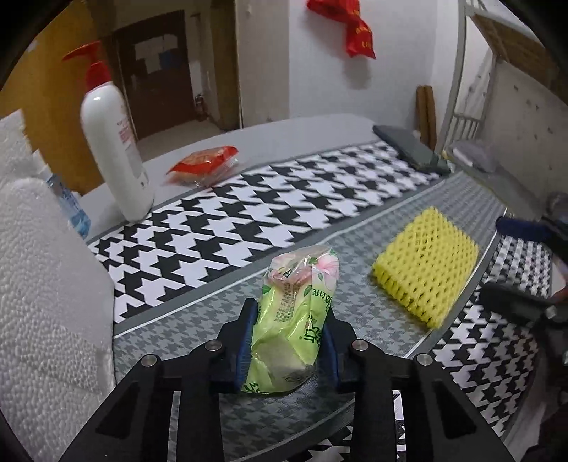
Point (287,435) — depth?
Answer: roughly 8.3 centimeters
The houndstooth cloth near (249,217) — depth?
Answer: roughly 18.9 centimeters
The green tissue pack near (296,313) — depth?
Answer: roughly 9.3 centimeters
